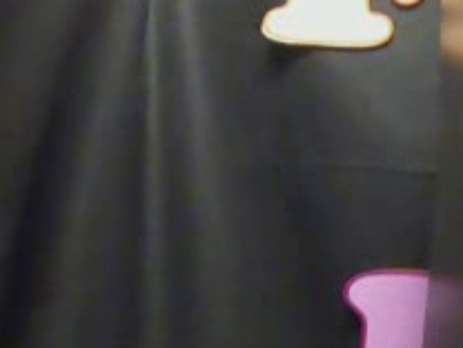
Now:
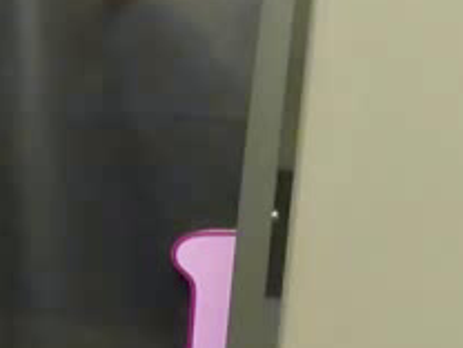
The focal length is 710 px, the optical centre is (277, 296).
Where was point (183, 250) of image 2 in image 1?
[354, 292]
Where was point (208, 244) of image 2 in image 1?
[378, 285]
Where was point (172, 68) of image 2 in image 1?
[339, 123]
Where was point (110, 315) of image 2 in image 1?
out of view
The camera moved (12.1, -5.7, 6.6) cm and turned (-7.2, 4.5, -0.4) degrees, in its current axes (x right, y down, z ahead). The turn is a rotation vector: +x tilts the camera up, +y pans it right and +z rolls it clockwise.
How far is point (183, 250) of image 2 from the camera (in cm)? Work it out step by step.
Match in image 1: (354, 292)
Lens distortion: too large to triangulate
Depth ≈ 74.1 cm
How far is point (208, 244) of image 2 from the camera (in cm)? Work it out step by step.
Match in image 1: (378, 285)
Lens distortion: too large to triangulate
Depth ≈ 73.6 cm
